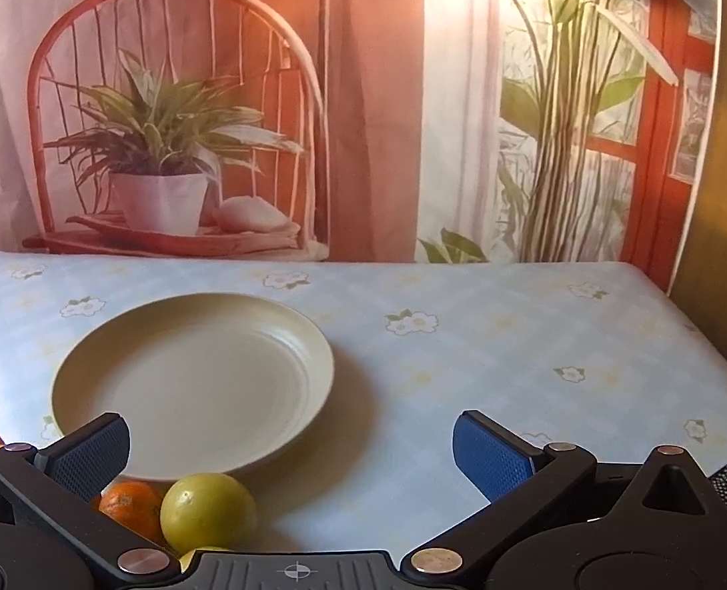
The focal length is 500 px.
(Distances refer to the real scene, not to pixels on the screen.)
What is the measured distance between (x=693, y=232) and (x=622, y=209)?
0.432 ft

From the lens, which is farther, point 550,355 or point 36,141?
point 36,141

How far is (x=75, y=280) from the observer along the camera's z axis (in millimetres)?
472

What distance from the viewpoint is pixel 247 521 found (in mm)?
217

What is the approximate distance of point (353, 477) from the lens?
0.282 m

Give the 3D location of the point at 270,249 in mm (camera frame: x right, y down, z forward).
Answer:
(-119, -58, 630)

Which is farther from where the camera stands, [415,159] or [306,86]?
[415,159]

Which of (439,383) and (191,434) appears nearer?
(191,434)

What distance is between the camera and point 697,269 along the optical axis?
0.597 metres

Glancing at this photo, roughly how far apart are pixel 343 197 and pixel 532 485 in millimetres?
547

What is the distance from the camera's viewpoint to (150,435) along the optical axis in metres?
0.293

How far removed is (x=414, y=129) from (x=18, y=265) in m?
0.508

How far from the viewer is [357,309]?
0.442 meters

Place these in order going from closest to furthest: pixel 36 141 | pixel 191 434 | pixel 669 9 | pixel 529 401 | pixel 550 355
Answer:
pixel 191 434, pixel 529 401, pixel 550 355, pixel 669 9, pixel 36 141

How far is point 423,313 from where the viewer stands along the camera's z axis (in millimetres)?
439

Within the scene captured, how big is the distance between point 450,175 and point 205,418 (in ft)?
1.359

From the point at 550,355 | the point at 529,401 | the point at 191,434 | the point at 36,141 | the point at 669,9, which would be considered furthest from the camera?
the point at 36,141

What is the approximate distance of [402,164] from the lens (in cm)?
58.2

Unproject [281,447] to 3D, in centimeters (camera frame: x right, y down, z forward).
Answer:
(-4.4, 8.5, 26.5)

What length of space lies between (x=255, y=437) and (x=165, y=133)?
42.1 centimetres

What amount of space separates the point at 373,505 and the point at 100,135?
0.555 meters

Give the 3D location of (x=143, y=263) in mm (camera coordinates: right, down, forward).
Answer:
(-241, -36, 511)

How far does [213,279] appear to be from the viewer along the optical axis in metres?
0.483
